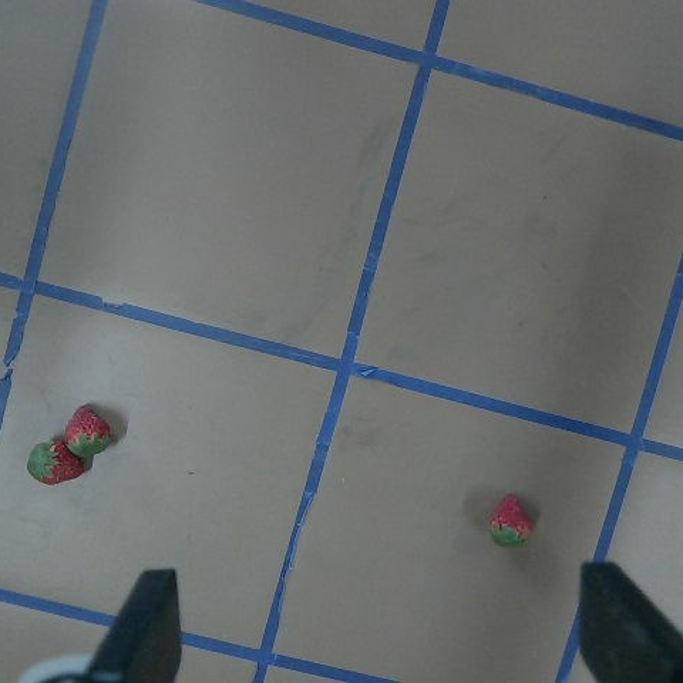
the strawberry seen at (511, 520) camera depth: 49.6 centimeters
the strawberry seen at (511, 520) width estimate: 3.3 centimeters
